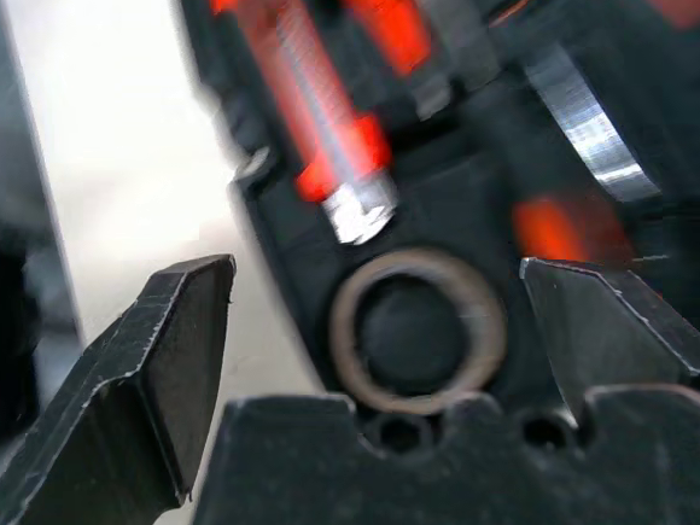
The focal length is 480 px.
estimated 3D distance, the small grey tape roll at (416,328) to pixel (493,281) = 2.6 centimetres
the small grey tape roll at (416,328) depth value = 14.0 centimetres
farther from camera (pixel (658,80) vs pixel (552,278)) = Pixel (658,80)
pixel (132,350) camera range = 6.2 centimetres
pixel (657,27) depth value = 14.5 centimetres
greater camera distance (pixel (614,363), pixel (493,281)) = Pixel (493,281)
